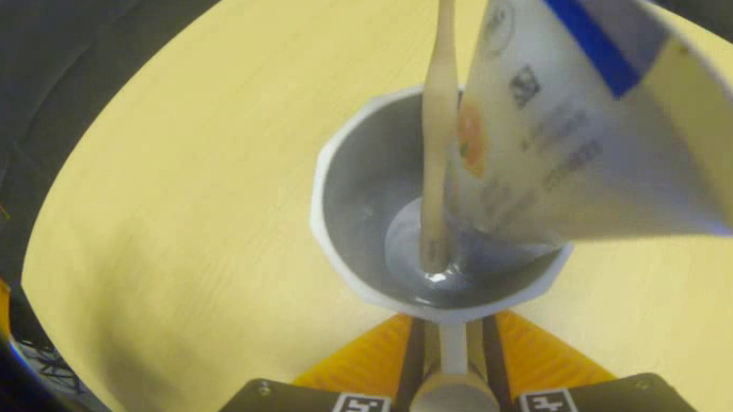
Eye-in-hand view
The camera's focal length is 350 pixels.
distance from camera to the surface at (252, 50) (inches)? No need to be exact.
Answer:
approximately 10in
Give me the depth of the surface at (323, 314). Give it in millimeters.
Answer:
approximately 181mm
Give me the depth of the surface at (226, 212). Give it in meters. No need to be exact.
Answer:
approximately 0.21m
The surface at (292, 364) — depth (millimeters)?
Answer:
approximately 174mm
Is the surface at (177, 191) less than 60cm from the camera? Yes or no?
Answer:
yes
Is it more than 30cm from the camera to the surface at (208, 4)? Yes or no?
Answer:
yes
